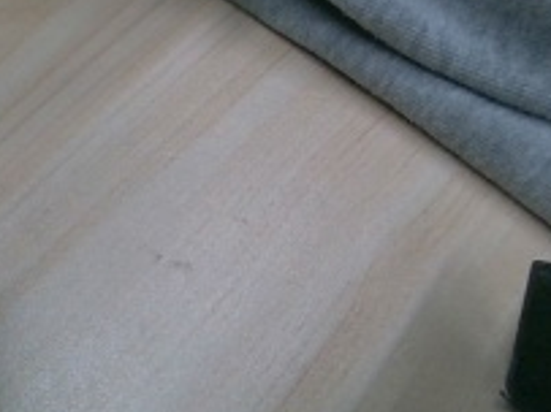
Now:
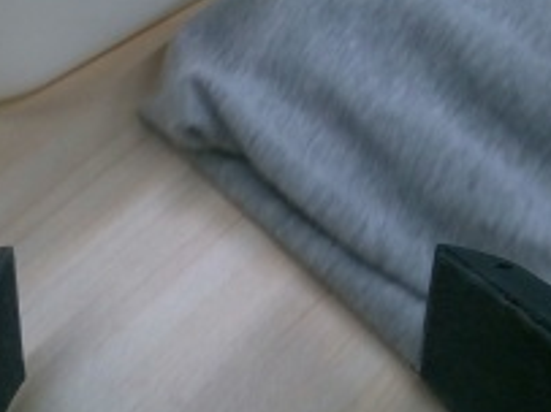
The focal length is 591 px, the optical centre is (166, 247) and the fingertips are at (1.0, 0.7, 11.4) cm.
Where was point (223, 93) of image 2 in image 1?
out of view
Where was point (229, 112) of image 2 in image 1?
out of view
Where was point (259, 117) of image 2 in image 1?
out of view
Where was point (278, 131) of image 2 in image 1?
out of view
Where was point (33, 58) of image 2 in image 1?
out of view
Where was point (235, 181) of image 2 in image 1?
[282, 8]
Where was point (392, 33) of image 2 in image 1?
out of view
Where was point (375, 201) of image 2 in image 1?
[435, 6]
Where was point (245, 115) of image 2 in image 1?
out of view
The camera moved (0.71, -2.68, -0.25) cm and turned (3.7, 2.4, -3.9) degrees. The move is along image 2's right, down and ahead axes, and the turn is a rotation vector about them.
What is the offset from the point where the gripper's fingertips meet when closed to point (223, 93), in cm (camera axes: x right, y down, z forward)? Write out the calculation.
Same point in image 1: out of view, so can't triangulate
Estimated depth ≈ 12.5 cm
Right of the camera = (x - centre x) * depth / focal length = (223 - 166) * 12.5 / 591 = 1.2 cm
Down from the camera = (y - centre y) * depth / focal length = (93 - 247) * 12.5 / 591 = -3.3 cm
Offset = (right, down, depth) - fingertips = (1.2, -3.3, 12.5) - (1.0, 0.7, 11.4) = (0.2, -4.0, 1.1) cm
Between the fingers? no
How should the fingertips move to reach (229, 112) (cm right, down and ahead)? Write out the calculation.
Same point in image 1: out of view, so can't triangulate
Estimated depth ≈ 12.4 cm
Right of the camera = (x - centre x) * depth / focal length = (229 - 166) * 12.4 / 591 = 1.3 cm
Down from the camera = (y - centre y) * depth / focal length = (112 - 247) * 12.4 / 591 = -2.8 cm
Offset = (right, down, depth) - fingertips = (1.3, -2.8, 12.4) - (1.0, 0.7, 11.4) = (0.3, -3.5, 1.0) cm
Between the fingers? no
